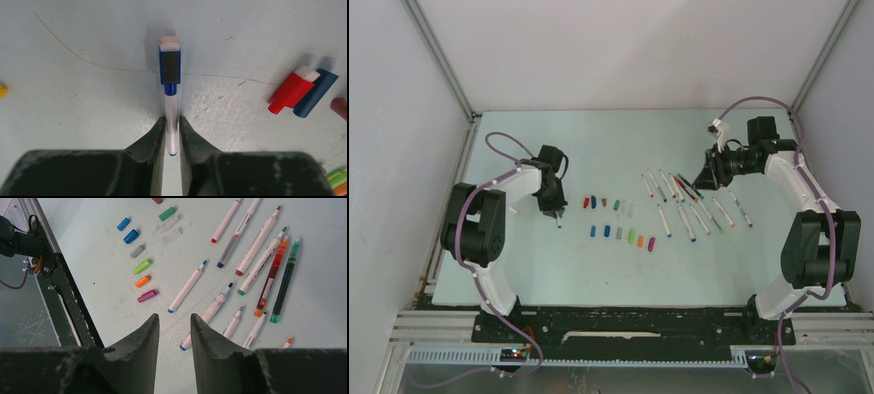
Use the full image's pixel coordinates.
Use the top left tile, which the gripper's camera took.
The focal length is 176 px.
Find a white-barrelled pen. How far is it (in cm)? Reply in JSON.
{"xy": [171, 122], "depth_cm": 14.4}
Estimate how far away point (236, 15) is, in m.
0.104
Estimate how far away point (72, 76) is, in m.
0.122
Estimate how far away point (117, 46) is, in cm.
11.2
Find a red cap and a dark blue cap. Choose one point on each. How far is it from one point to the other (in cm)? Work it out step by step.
Red cap: pixel (291, 92), depth: about 12.6 cm
Dark blue cap: pixel (315, 98), depth: about 13.2 cm
Difference across the image: about 2.2 cm
Depth difference = 13.2 - 12.6 = 0.6 cm
Distance = sqrt(difference across the image^2 + depth difference^2) = sqrt(2.2^2 + 0.6^2) = 2.3 cm
